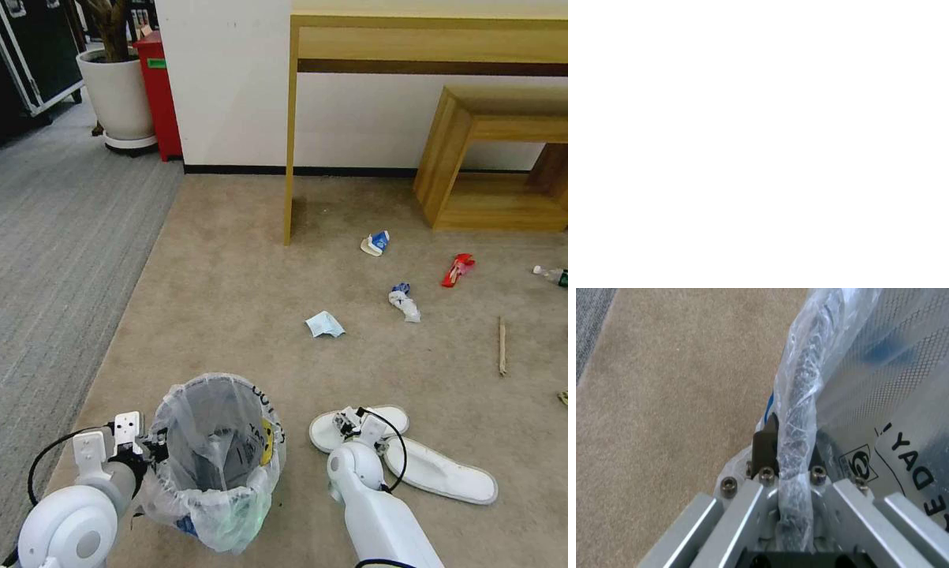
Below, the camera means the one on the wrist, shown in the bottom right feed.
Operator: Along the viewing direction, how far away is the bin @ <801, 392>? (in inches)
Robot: 4.0 in
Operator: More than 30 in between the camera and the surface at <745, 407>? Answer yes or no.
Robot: No
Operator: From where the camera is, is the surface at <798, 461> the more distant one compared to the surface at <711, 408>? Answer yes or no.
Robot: No
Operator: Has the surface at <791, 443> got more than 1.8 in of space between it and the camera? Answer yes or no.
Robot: Yes
